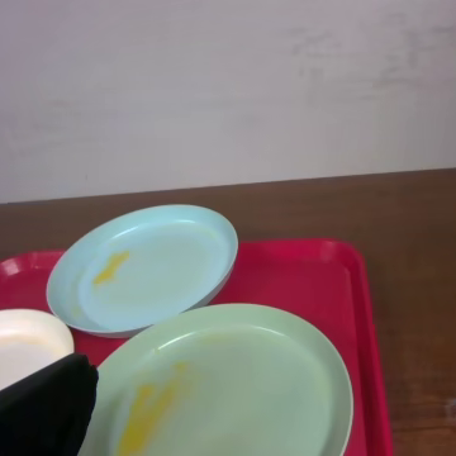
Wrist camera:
Q1. Regarding the picture, is the green plate seen at [228, 380] down or up from the tray seen at [304, 272]?
A) up
B) down
A1. B) down

Q2. On which side of the tray seen at [304, 272] does the gripper appear in the picture, right or left?
A) right
B) left
A2. B) left

Q3. is the green plate seen at [228, 380] left or right of the tray seen at [304, 272] in this picture?
A) right
B) left
A3. B) left

